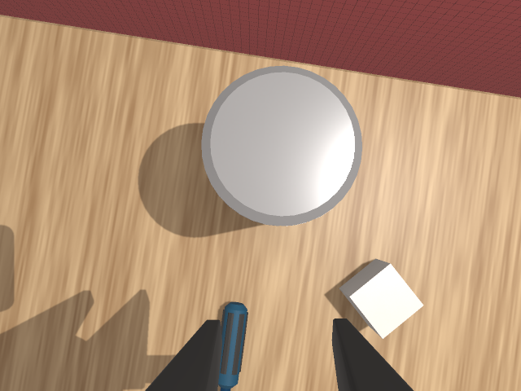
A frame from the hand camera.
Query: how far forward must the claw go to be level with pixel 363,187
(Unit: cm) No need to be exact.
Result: 19 cm from the fingertips.
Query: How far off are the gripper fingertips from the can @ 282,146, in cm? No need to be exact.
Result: About 9 cm from the can @ 282,146.
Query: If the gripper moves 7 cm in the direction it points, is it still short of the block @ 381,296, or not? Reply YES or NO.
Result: YES.
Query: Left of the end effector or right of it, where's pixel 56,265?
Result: Looks like left.
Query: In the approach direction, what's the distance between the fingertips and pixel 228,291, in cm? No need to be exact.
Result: About 16 cm along the axis.
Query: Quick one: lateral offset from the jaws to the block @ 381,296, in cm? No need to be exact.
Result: Probably 7 cm to the right.
